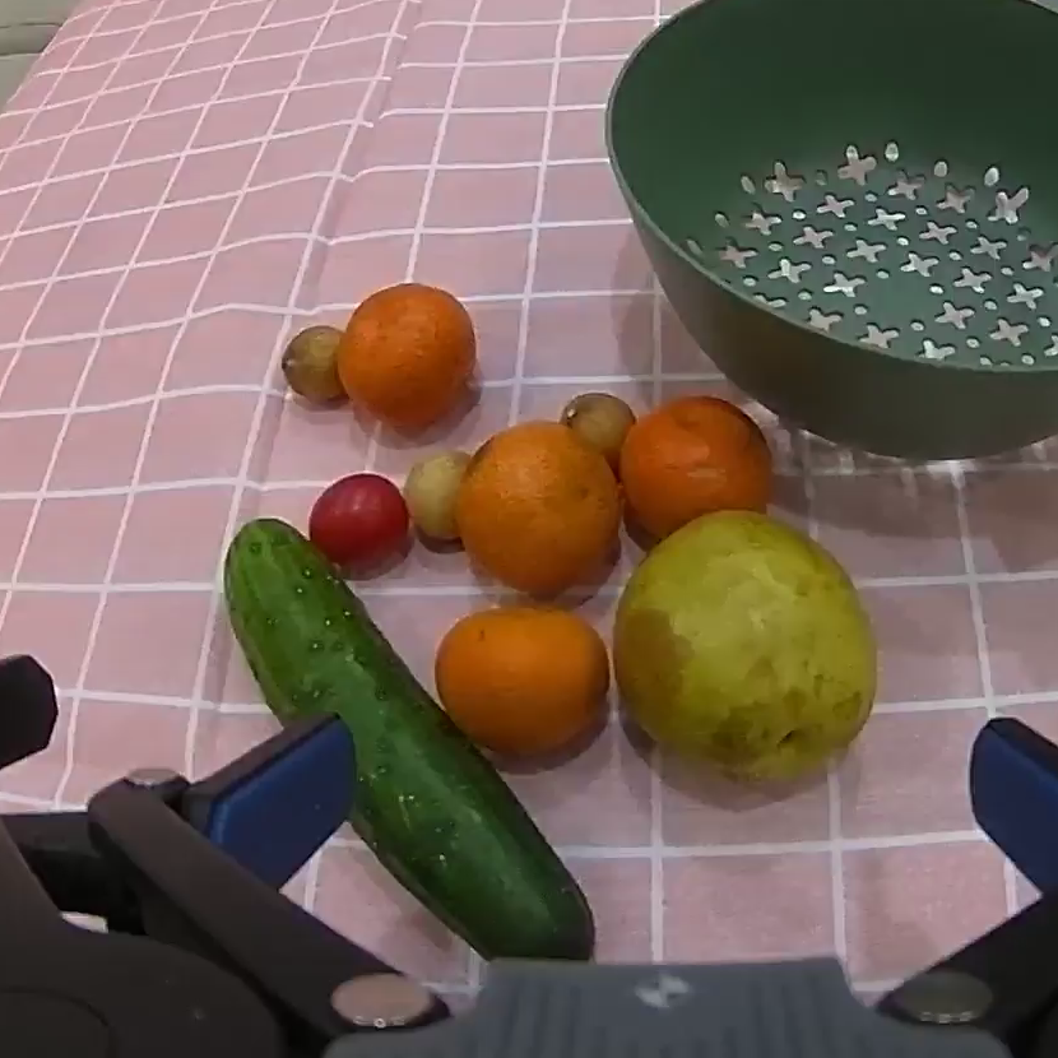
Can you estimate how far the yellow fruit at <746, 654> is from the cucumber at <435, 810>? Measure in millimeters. about 83 millimeters
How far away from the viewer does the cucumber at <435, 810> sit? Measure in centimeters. about 21 centimeters
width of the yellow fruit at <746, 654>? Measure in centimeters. about 6 centimeters
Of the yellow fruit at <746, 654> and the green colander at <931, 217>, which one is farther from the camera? the green colander
